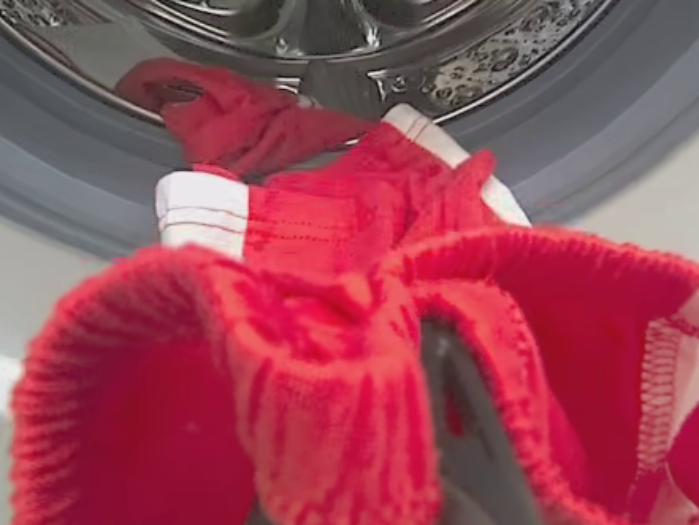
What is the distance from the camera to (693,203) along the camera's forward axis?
0.277 meters

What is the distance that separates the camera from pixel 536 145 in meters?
0.271

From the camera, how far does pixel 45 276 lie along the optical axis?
0.956 ft

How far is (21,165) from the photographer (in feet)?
0.857

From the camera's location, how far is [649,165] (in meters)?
0.265

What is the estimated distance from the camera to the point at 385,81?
1.040 ft
